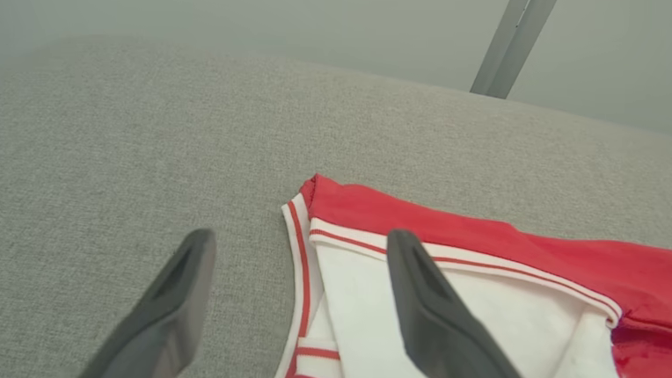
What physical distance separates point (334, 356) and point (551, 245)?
0.549 feet

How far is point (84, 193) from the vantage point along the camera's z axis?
238 mm

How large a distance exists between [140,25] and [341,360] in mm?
735

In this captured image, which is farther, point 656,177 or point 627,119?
point 627,119

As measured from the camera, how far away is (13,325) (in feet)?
0.563

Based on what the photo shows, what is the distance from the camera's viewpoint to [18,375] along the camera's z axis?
0.158 metres

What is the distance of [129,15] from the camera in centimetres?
71.7

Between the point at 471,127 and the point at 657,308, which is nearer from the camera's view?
the point at 657,308

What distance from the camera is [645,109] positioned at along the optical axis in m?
0.850

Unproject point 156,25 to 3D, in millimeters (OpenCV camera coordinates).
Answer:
(-311, -284, 730)

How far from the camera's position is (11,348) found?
165mm

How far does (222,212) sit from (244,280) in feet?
0.167

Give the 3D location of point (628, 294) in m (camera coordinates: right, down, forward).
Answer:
(0.153, 0.055, 0.235)

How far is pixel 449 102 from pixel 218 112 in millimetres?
241

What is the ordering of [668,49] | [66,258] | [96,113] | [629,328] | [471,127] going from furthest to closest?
[668,49] > [471,127] > [96,113] > [629,328] > [66,258]

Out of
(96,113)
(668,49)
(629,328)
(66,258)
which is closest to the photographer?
(66,258)

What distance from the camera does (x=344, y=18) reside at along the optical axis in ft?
2.424

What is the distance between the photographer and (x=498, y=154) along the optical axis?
0.372 meters

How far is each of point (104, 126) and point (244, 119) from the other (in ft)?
0.340

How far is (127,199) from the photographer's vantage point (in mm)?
241

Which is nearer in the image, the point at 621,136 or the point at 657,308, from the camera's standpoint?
the point at 657,308

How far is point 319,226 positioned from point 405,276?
143 millimetres

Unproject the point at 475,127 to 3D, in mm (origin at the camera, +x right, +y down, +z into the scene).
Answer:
(125, -56, 411)
